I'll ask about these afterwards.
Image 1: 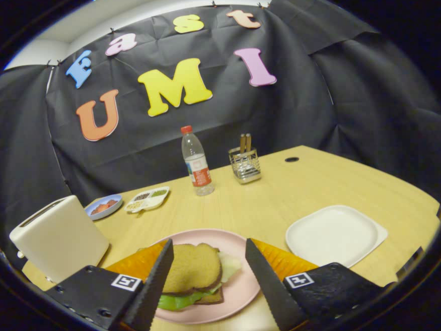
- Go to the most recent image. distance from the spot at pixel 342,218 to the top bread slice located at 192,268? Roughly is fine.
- Best guess: 25 centimeters.
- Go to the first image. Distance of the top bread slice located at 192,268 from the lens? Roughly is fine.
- Approximately 15 centimeters.
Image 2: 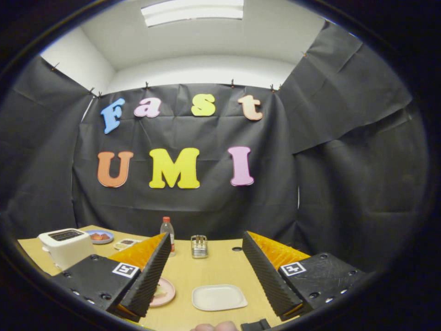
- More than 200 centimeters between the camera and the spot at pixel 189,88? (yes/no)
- No
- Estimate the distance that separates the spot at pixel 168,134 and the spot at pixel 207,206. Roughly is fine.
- Close to 66 centimeters.
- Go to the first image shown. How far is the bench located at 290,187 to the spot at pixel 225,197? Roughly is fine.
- Best guess: 18 centimeters.
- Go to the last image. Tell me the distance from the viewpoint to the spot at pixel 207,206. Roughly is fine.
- Somewhere near 95 centimeters.
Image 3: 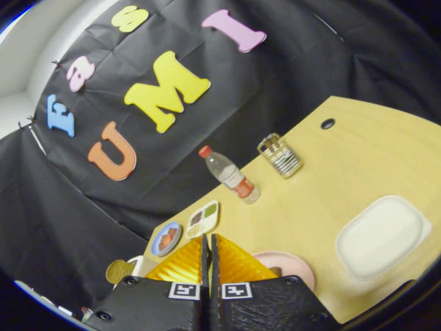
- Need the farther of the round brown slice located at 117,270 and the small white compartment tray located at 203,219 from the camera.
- The small white compartment tray is the farther one.
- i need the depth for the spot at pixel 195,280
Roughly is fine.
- About 8 centimeters from the camera.
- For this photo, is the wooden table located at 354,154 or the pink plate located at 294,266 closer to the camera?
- I'd say the pink plate.
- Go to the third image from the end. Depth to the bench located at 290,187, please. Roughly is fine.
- It's roughly 39 centimeters from the lens.
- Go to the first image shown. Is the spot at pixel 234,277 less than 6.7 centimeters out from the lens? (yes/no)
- No
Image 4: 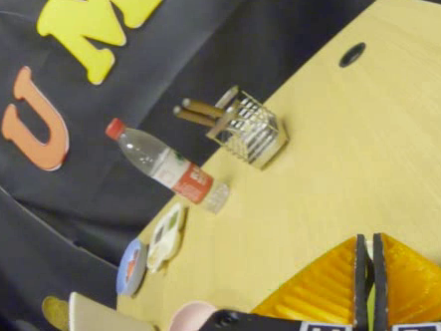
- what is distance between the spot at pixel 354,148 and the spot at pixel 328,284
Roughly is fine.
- Somewhere around 24 centimeters.
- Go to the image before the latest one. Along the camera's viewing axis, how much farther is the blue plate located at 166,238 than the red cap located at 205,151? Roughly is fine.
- Around 22 centimeters deeper.
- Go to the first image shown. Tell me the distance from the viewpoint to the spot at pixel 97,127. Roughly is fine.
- 72 centimeters.
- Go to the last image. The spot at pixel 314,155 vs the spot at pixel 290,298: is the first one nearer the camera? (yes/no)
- No
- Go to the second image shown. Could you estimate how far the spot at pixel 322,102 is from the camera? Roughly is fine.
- About 66 centimeters from the camera.
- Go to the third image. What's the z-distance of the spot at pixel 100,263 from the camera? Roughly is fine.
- The depth is 70 centimeters.
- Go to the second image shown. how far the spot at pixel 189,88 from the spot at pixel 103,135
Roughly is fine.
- The distance is about 89 centimeters.
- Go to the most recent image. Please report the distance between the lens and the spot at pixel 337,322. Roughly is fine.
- 8 centimeters from the camera.
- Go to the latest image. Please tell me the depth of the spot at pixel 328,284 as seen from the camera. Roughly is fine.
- Roughly 11 centimeters from the viewpoint.
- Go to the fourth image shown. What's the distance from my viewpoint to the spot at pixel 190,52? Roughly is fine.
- The spot at pixel 190,52 sits about 77 centimeters away.
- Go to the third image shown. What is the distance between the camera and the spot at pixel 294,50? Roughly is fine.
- I'd estimate 60 centimeters.
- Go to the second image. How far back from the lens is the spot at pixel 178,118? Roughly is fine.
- Looks like 107 centimeters.
